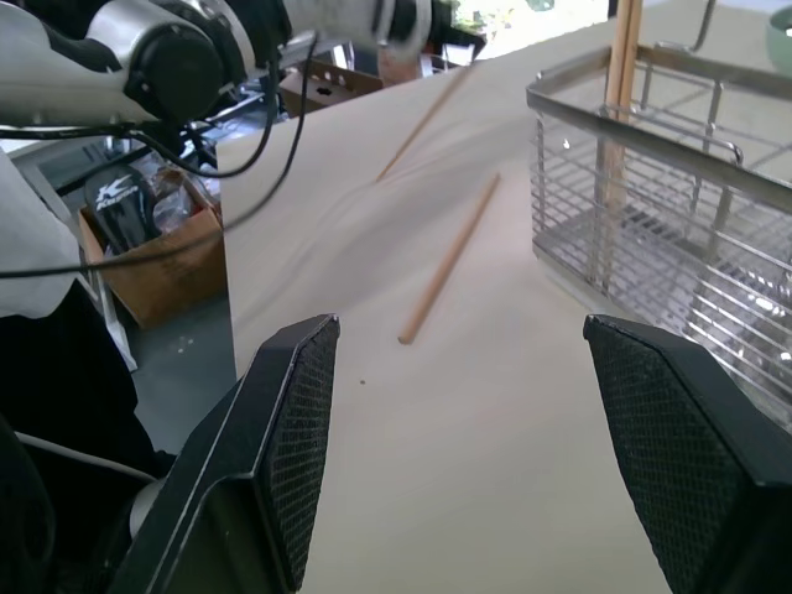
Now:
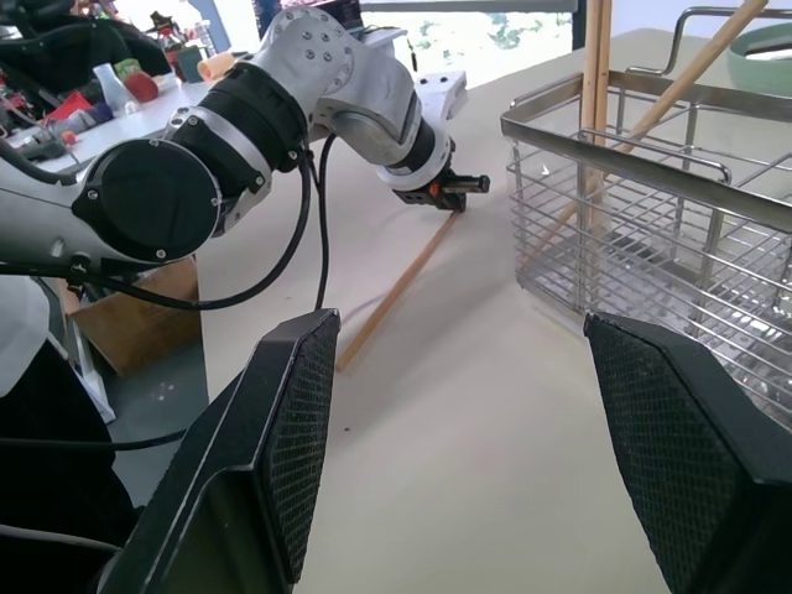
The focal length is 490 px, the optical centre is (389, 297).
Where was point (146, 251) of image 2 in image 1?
moved
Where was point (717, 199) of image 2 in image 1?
[727, 179]
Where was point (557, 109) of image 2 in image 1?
[583, 82]
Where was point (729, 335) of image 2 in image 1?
[733, 312]
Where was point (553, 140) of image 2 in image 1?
[576, 114]
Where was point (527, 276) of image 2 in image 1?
[544, 247]
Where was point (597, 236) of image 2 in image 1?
[613, 211]
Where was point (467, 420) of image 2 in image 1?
[476, 379]
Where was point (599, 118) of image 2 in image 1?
[624, 92]
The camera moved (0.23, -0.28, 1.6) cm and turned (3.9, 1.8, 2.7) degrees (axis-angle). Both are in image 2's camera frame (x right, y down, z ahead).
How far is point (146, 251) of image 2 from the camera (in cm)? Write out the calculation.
Match in image 1: it moved, so can't triangulate
Depth by eye ≈ 24.9 cm
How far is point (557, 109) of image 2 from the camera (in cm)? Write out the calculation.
Match in image 1: (583, 82)
Lens distortion: small
With the camera's turn undone = (583, 82) rotated by (-3.9, -1.8, -2.7) degrees = (551, 115)
Parallax in x = 551 − 557 = -6 px, too small to triangulate
Depth by eye ≈ 30.1 cm
